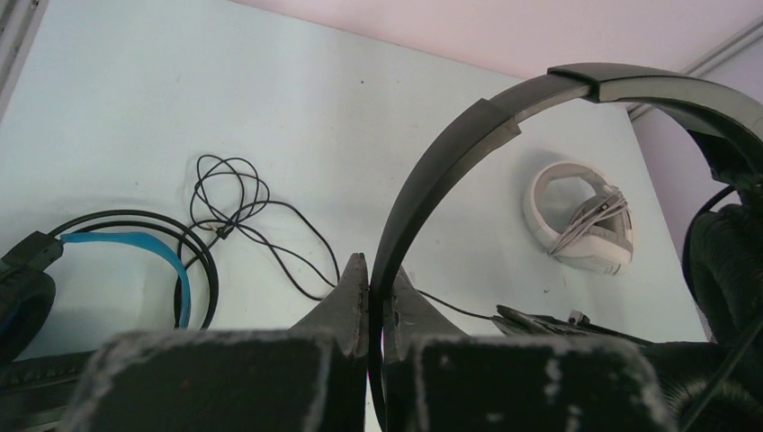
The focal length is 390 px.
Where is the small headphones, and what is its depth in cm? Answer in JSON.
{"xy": [592, 247], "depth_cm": 58.9}
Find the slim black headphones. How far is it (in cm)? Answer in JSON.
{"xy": [716, 112], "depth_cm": 9.8}
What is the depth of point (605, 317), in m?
0.647
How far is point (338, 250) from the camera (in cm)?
52.2
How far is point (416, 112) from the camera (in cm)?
66.7
